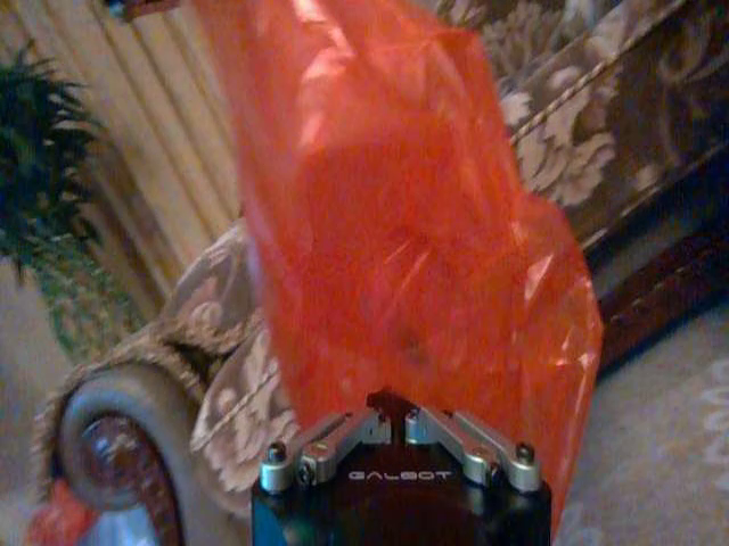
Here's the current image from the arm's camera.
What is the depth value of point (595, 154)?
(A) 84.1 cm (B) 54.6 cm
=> (B)
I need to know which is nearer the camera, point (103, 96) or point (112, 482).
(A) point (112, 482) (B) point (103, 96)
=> (A)
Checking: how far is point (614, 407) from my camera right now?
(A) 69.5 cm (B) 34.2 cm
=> (A)
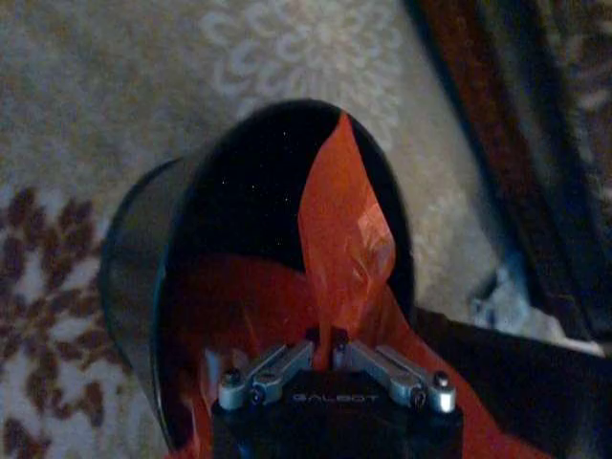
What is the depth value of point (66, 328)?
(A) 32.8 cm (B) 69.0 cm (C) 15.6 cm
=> (A)
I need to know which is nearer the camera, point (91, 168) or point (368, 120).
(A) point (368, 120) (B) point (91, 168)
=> (B)
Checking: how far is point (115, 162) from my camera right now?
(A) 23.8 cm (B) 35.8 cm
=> (B)
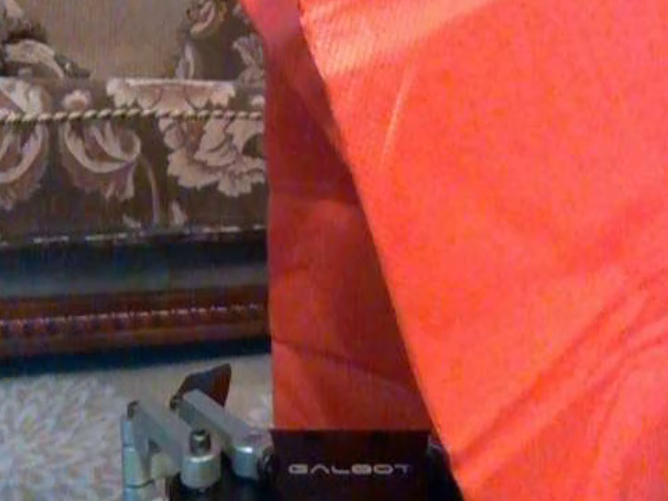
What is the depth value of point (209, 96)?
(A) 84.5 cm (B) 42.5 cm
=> (A)
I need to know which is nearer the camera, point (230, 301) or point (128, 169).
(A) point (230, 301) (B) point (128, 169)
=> (B)
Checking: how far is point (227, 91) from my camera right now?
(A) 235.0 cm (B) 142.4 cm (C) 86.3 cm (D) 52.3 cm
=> (C)
